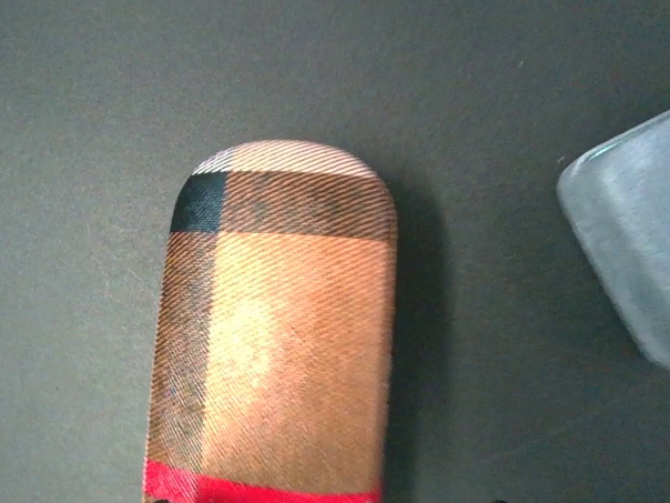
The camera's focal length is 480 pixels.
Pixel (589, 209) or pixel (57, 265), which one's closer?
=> Pixel (589, 209)
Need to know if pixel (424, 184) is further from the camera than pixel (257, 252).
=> Yes
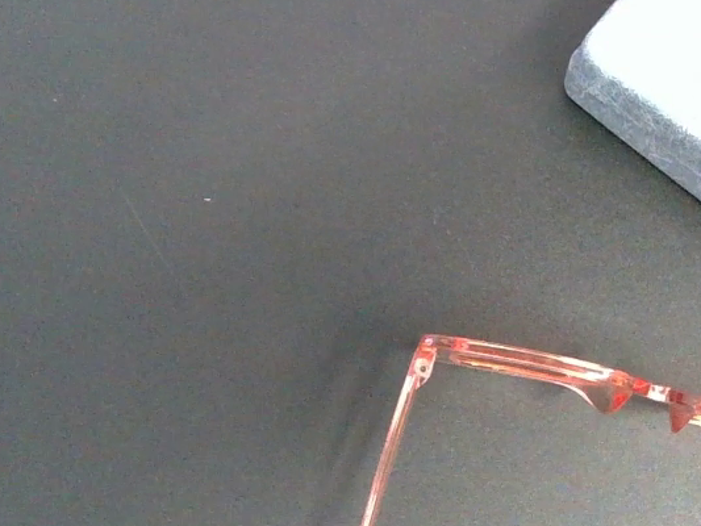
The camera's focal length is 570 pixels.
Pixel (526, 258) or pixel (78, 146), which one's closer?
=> Pixel (526, 258)
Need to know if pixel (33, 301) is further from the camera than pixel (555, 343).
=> Yes
